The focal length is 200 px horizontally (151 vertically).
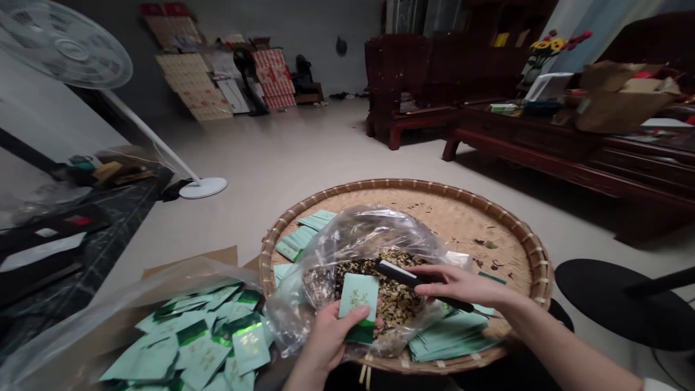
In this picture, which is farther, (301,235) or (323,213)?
(323,213)

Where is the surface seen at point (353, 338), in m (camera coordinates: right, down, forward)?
(0.009, 0.275, 0.269)

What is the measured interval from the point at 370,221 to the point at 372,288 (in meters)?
0.246

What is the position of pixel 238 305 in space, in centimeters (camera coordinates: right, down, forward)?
(-26.6, 35.7, 47.4)

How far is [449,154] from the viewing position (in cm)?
176.3

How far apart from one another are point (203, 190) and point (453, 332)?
1966 mm

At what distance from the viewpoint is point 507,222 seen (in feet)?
1.718

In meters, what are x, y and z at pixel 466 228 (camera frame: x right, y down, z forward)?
(0.355, 0.131, 0.575)

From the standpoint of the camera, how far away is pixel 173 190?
1746 mm

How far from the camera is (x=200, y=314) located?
1.527ft

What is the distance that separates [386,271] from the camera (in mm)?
295

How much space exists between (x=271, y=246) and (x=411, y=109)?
197.8 centimetres

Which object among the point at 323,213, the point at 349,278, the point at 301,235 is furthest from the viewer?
the point at 323,213

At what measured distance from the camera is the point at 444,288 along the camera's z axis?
0.859 ft

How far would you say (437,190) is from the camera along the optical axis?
0.702 meters

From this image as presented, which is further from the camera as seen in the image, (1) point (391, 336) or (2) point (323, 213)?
(2) point (323, 213)

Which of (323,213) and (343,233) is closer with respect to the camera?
(343,233)

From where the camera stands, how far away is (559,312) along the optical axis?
0.359m

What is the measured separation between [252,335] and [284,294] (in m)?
0.150

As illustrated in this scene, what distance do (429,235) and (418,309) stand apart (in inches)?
7.53

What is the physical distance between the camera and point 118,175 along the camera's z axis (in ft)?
5.689

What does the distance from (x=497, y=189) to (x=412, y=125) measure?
107.2 centimetres

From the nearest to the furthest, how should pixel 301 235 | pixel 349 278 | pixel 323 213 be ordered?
1. pixel 349 278
2. pixel 301 235
3. pixel 323 213
